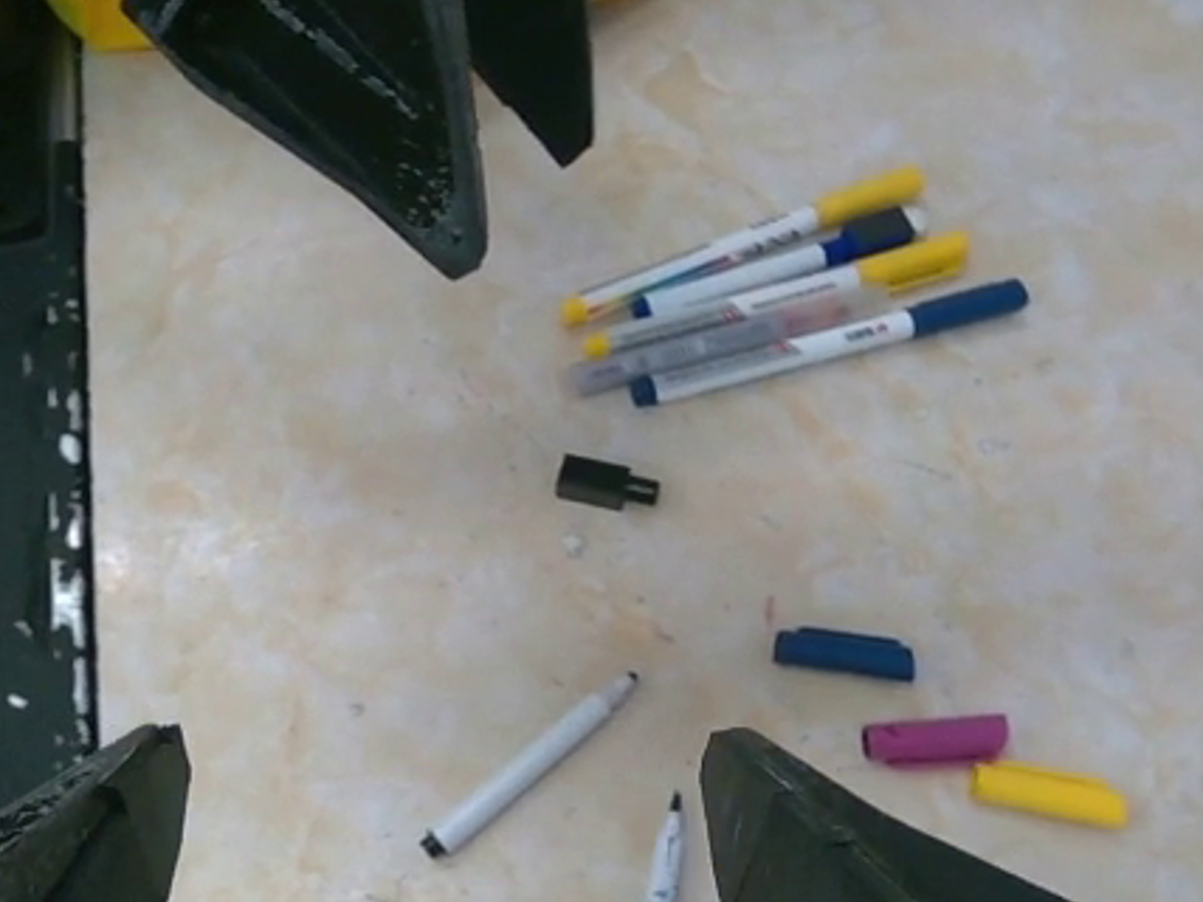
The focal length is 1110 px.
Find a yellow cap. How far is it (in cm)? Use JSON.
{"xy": [1086, 801], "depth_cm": 31.8}
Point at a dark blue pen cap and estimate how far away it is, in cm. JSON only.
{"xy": [829, 649], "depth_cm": 34.1}
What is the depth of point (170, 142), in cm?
45.0
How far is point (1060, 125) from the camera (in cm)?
41.6
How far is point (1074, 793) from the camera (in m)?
0.319
